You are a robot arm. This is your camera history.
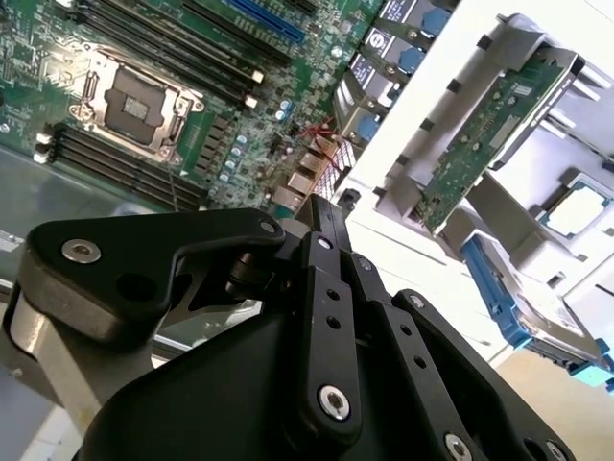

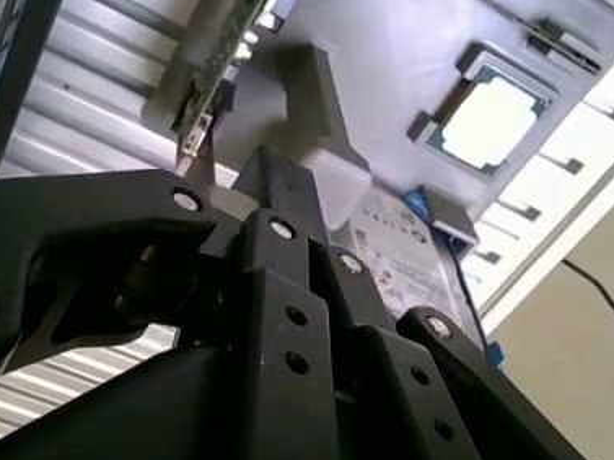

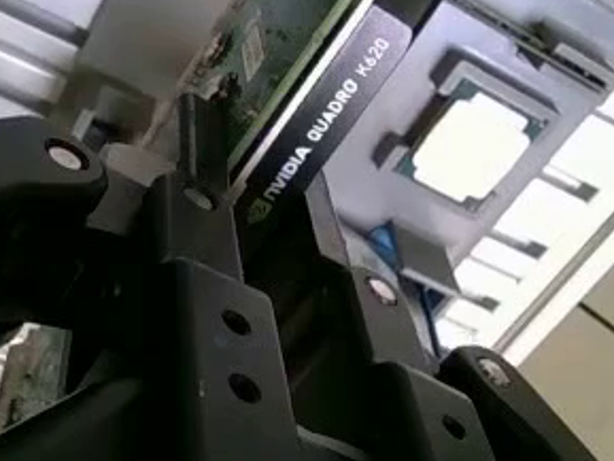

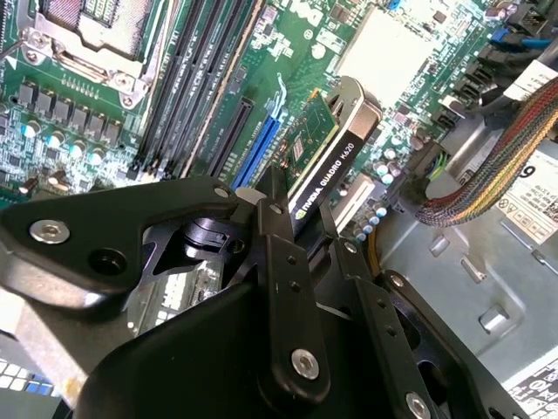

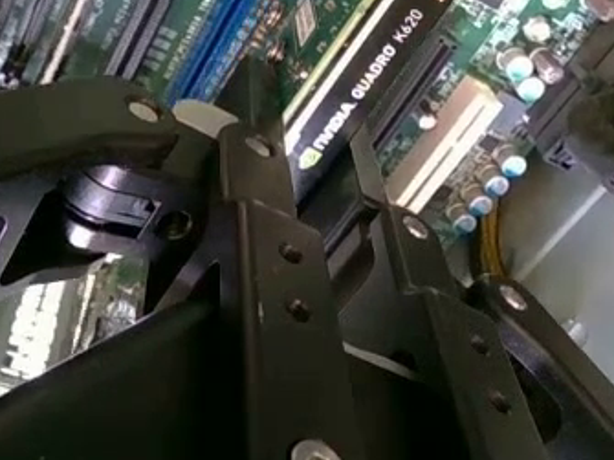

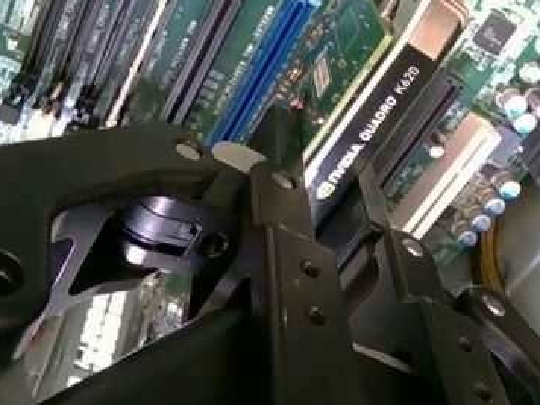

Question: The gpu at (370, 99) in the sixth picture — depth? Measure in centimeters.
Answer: 12.8cm

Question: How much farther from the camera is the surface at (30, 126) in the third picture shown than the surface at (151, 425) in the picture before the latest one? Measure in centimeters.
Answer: 3.7cm

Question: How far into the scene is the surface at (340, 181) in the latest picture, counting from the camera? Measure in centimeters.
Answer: 13.9cm

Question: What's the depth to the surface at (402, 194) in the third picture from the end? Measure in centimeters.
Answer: 20.9cm

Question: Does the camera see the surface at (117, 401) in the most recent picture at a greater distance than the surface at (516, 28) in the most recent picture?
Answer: nope

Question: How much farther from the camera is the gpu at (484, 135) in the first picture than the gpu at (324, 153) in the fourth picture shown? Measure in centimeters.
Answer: 17.7cm

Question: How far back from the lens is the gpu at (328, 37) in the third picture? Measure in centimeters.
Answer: 12.8cm

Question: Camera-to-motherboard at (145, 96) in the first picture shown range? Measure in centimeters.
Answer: 31.6cm

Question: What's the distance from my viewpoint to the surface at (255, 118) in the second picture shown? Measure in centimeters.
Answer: 37.1cm

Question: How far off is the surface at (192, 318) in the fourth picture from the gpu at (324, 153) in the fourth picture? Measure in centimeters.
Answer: 7.7cm

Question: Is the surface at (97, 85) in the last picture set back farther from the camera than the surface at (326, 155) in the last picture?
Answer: yep

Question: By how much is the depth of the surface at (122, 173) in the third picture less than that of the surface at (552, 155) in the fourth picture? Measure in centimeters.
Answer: 5.7cm

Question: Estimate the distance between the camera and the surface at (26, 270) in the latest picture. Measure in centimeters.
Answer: 7.0cm

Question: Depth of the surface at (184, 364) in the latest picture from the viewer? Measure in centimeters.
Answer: 7.5cm

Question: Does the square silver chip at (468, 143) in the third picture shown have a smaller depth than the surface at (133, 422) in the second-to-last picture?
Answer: nope

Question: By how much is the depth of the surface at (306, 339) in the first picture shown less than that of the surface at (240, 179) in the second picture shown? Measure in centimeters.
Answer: 8.6cm

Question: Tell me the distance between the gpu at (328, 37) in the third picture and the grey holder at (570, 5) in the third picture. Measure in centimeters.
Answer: 27.1cm

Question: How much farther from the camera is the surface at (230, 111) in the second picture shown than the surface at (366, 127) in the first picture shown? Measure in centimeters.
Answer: 12.6cm

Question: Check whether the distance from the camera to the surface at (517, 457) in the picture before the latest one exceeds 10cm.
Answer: nope

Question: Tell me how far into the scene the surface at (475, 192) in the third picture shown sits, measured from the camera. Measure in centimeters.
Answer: 40.0cm

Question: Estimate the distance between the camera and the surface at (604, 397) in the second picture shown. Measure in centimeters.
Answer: 187.1cm

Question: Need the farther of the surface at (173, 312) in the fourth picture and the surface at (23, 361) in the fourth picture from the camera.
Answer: the surface at (173, 312) in the fourth picture

